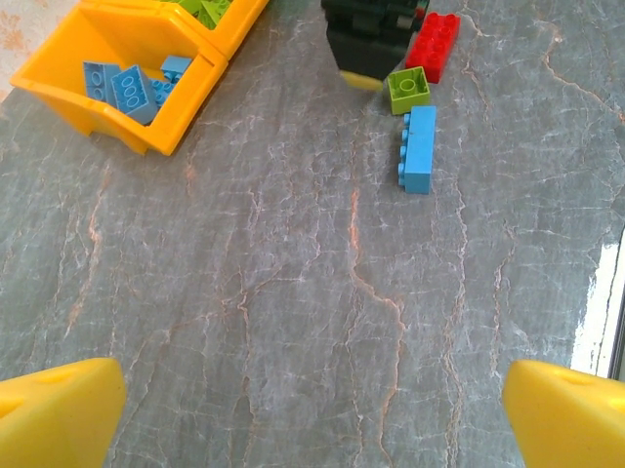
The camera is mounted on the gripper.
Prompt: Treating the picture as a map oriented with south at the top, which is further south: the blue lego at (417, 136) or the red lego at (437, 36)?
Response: the red lego

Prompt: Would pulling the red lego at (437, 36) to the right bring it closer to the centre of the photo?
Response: no

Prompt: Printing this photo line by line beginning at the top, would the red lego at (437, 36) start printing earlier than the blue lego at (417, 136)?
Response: yes

